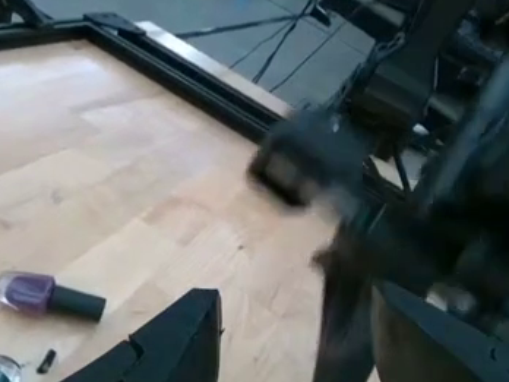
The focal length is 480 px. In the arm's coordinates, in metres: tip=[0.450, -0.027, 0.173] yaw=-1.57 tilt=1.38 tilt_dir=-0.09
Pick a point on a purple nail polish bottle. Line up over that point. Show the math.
Purple nail polish bottle: at (29, 291)
Spot straight below the gripper: below the image
Error right in the image: about -0.079 m
Error up in the image: about 0.124 m
Image right, in the arm's axes = (cos(yaw), sin(yaw)) = (cos(-1.57), sin(-1.57)) = (0.001, -1.000)
Image up, in the arm's axes = (-sin(yaw), cos(yaw)) = (1.000, 0.001)
Move = error right * image right + error up * image up = -0.079 * (0.001, -1.000) + 0.124 * (1.000, 0.001) = (0.124, 0.079) m
New position = tip + move = (0.450, -0.027) + (0.124, 0.079) = (0.574, 0.052) m
Length of the move = sqrt(0.124^2 + 0.079^2) = 0.147 m
Lined up to begin with (within 0.02 m)? 0.147 >= 0.02, so no
